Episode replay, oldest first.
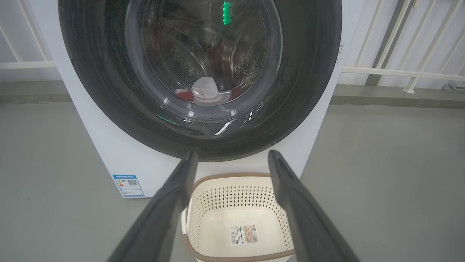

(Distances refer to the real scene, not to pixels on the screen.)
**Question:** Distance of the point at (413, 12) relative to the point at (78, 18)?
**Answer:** 1795 mm

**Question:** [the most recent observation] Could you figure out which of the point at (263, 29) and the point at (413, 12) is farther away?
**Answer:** The point at (413, 12)

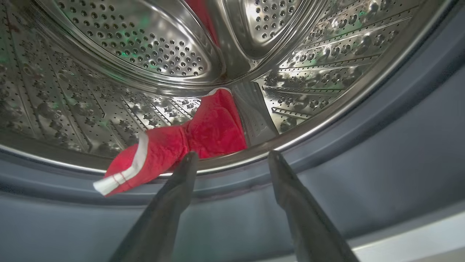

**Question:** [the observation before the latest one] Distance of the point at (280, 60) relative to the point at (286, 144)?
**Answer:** 237 mm

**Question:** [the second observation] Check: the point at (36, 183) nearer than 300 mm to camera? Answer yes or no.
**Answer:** Yes

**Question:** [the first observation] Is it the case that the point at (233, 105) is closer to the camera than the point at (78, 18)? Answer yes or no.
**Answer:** No

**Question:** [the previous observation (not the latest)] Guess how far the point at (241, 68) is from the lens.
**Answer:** 451 mm

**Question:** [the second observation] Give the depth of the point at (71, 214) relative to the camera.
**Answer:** 120 mm

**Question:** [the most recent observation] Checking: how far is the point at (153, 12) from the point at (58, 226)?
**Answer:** 353 mm

